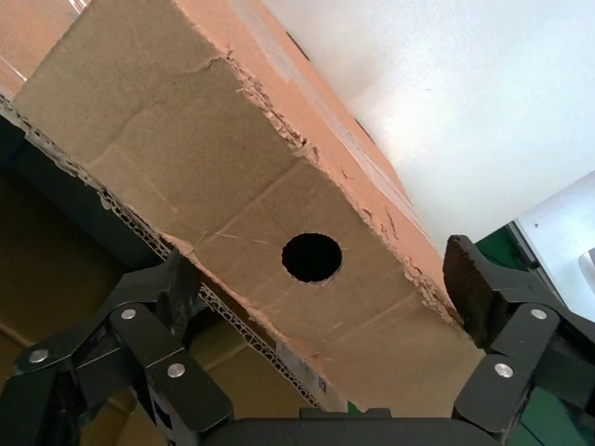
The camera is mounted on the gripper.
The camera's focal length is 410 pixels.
sensor-to-surface at <280, 166> distance: 11 centimetres.
sensor-to-surface at <492, 81> distance: 31 centimetres.
sensor-to-surface at <205, 61> distance: 10 centimetres.
sensor-to-surface at <320, 34> distance: 29 centimetres.
